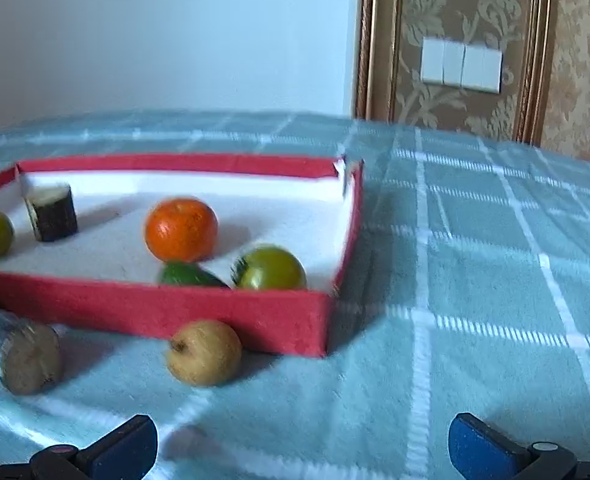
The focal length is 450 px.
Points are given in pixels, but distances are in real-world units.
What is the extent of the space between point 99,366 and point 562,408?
0.689 feet

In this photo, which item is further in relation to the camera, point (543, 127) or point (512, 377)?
point (543, 127)

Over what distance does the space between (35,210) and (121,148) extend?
0.267m

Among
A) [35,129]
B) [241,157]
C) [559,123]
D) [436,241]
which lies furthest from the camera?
[559,123]

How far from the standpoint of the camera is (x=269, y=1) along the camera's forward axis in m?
0.851

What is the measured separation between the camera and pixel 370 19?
2.574ft

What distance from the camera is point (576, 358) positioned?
198mm

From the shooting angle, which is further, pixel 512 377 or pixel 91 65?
pixel 91 65

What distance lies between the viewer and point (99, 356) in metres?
0.193

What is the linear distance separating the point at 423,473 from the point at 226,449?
2.83 inches

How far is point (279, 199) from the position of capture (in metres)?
0.354

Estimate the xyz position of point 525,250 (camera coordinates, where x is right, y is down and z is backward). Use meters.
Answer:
(0.168, 0.003, -0.306)

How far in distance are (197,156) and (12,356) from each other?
0.237m

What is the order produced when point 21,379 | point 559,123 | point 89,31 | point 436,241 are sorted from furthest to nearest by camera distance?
point 559,123, point 89,31, point 436,241, point 21,379

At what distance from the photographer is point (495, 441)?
0.096 meters

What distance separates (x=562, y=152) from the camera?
964 mm

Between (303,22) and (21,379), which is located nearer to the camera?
(21,379)

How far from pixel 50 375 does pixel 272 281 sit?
4.32 inches

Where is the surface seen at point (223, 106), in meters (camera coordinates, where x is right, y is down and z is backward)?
(-0.153, -0.289, -0.946)

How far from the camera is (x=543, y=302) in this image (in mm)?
243

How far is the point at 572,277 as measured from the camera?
0.893 feet

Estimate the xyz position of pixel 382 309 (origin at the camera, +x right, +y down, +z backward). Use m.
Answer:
(0.046, 0.036, -0.232)
